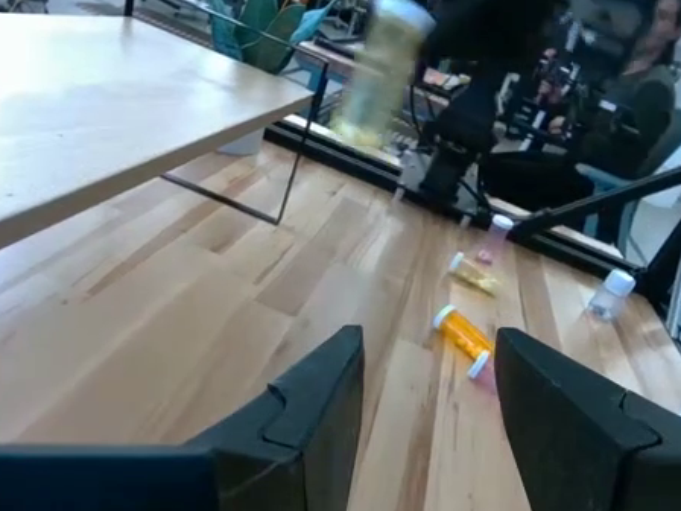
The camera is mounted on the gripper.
1. What's the camera's distance to the spot at x=335, y=394, in centimeters?
7 cm
2. Does the spot at x=221, y=134 sit beyond the 20 cm mark from the camera? Yes or no?
Yes
3. Roughly how far is the spot at x=292, y=339 from the spot at x=221, y=134 in the actual scene, in centimeters?
16 cm
4. please estimate depth for the spot at x=236, y=52
I need it in centimeters.
61 cm
5. Distance of the spot at x=318, y=148 from the lens, in centimeters?
77 cm
